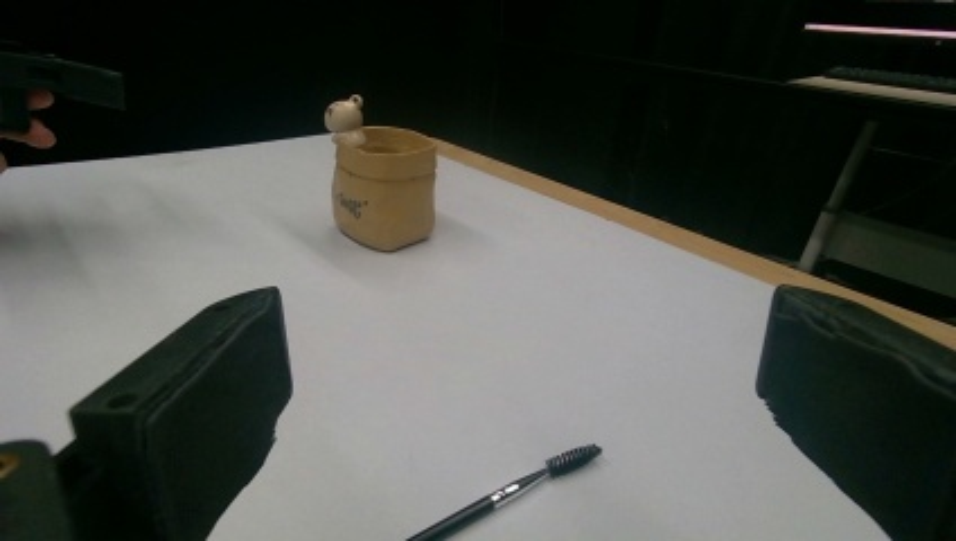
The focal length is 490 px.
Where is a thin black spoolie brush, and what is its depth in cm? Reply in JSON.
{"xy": [569, 460], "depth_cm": 21.0}
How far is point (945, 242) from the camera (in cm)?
131.3
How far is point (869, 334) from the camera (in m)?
0.069
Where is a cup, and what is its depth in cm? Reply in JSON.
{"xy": [384, 183], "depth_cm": 34.9}
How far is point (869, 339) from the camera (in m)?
0.068
